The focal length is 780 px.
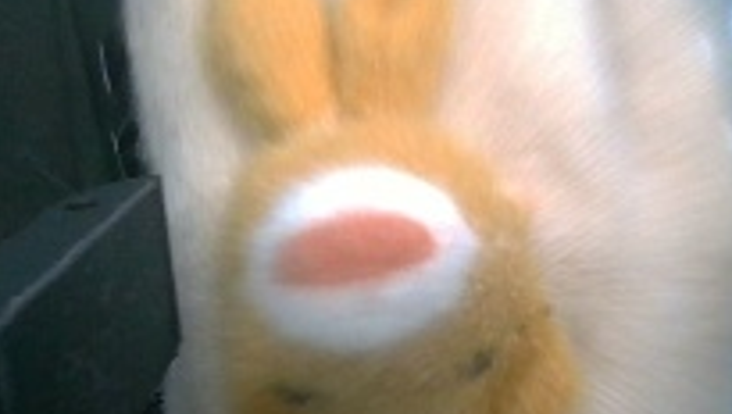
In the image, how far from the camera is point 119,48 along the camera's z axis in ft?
0.449

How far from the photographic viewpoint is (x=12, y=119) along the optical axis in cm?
11.7

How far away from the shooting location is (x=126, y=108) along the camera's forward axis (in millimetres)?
126

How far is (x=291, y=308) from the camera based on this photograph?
101mm

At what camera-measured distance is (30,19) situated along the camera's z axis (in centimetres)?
12.2
